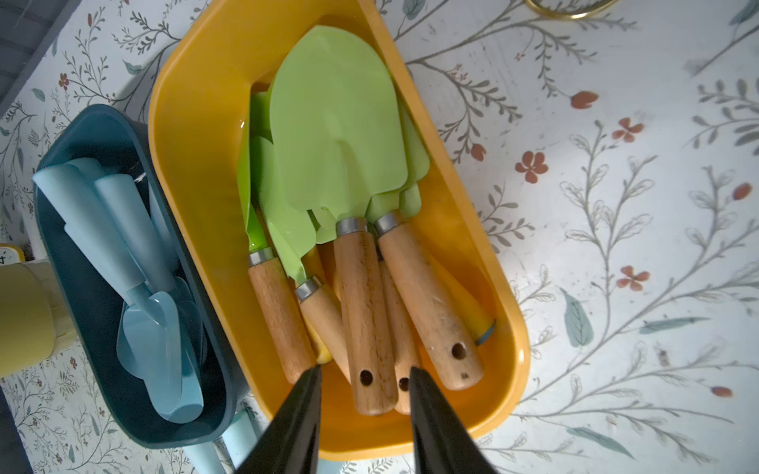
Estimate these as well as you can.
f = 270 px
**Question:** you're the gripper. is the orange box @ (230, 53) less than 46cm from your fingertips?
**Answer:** yes

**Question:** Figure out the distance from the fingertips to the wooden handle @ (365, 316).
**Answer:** 1.4in from the fingertips.

